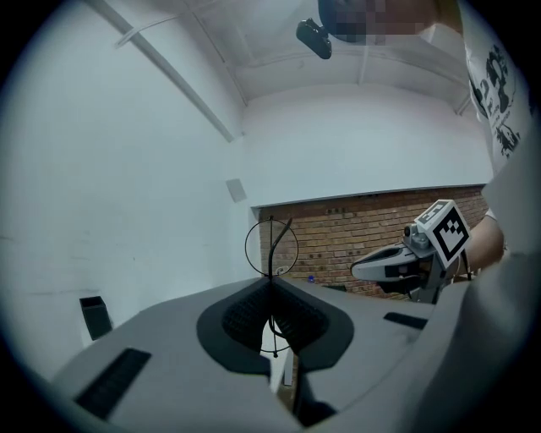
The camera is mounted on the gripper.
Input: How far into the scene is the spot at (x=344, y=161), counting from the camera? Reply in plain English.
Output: The camera is separated from the spot at (x=344, y=161) by 43.5in.
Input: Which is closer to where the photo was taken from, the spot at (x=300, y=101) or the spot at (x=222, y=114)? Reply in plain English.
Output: Depth-wise, of the spot at (x=300, y=101) and the spot at (x=222, y=114), the nearer is the spot at (x=222, y=114).
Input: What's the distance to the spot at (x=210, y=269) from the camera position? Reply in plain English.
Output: Measured from the camera, the spot at (x=210, y=269) is 33.9in away.
